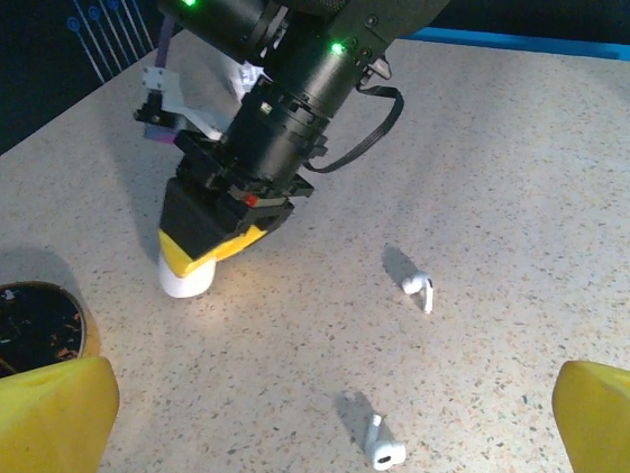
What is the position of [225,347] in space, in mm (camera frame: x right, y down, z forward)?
(-65, 81, 321)

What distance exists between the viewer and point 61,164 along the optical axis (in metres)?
0.506

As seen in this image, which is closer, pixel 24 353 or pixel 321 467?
pixel 321 467

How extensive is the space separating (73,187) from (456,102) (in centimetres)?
43.7

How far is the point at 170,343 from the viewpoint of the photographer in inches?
12.95

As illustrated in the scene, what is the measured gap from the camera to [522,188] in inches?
15.50

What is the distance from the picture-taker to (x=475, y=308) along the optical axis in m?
0.317

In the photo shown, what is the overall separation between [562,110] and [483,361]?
1.066ft

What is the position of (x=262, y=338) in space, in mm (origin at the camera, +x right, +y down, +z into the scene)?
(-38, 74, 322)

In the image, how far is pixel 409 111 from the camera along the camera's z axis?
498 millimetres

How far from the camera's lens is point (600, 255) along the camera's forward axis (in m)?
0.335

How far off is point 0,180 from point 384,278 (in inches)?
17.71

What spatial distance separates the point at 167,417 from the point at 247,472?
6.7 centimetres

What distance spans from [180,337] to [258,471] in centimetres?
11.6

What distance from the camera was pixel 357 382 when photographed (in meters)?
0.292

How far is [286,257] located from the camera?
37.2 centimetres

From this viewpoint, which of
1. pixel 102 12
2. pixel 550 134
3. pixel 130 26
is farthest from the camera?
pixel 130 26

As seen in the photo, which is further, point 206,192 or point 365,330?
point 365,330

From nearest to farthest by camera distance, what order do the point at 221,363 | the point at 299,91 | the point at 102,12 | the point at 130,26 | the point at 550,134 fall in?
1. the point at 299,91
2. the point at 221,363
3. the point at 550,134
4. the point at 102,12
5. the point at 130,26

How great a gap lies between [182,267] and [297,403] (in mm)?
119

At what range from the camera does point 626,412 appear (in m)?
0.071

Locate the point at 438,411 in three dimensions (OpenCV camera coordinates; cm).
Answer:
(7.7, 10.9, 27.3)

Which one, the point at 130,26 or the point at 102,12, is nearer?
the point at 102,12
